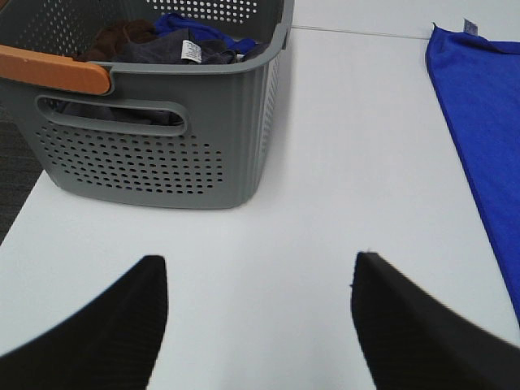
Calculate the gripper-frame translation, excluding approach, that aligns the gripper with the orange bar at pixel column 22, row 65. Measure in inches. Reply in plain English.
Approximately 6.4 inches left and 1.8 inches up.
if the hand moves 20 inches straight ahead, does it still fall short of the orange bar at pixel column 22, row 65
No.
L/R offset to the grey perforated plastic basket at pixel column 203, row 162 from the tips, in inches? Reply in plain English.
1.8 inches left, roughly.
how far ahead along the gripper direction is the grey perforated plastic basket
Measure in inches. Reply in plain English.
Still 9.7 inches.
